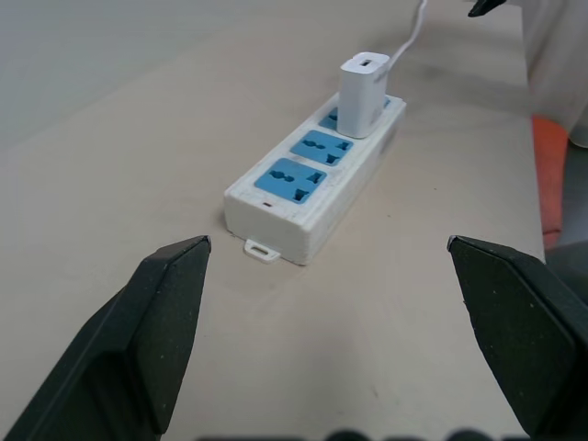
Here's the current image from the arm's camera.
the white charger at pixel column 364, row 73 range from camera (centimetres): 21.5
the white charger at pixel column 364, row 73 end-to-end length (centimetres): 5.6
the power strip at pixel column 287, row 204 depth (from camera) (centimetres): 19.7
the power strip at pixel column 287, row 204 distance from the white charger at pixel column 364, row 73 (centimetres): 9.3
